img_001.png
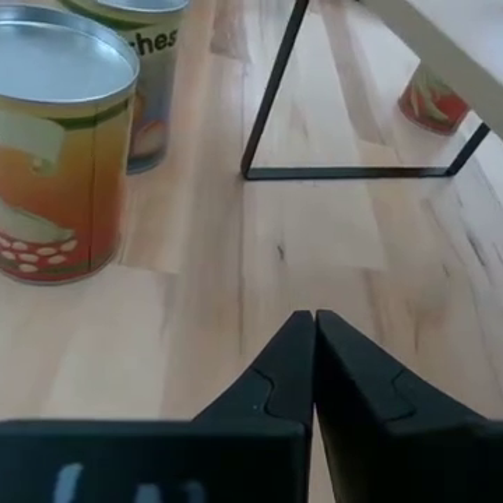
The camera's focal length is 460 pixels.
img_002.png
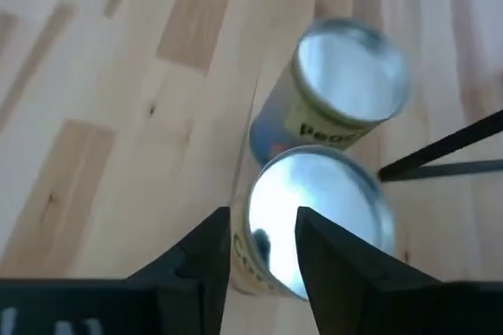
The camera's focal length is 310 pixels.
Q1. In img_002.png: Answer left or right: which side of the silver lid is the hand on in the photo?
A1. left

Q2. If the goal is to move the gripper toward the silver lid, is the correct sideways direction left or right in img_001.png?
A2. left

